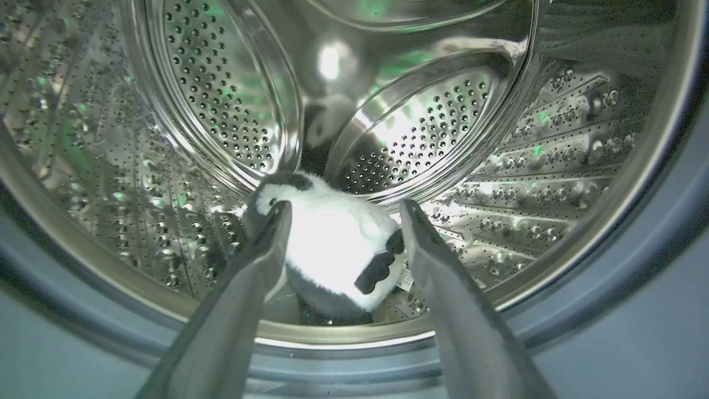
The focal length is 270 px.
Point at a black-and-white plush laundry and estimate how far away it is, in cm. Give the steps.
Location: (333, 249)
Endpoints: (297, 293), (346, 193)
Size in pixels = √((346 - 297)² + (293 - 193)²) = 111 px
Real size ≈ 12.4 cm
Depth = focal length × real size / size in pixels = 270 × 12.4 / 111 = 30.2 cm
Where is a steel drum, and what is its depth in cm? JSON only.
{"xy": [525, 160], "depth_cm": 33.7}
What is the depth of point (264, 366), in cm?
19.5
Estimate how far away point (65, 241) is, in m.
0.152
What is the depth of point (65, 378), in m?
0.127
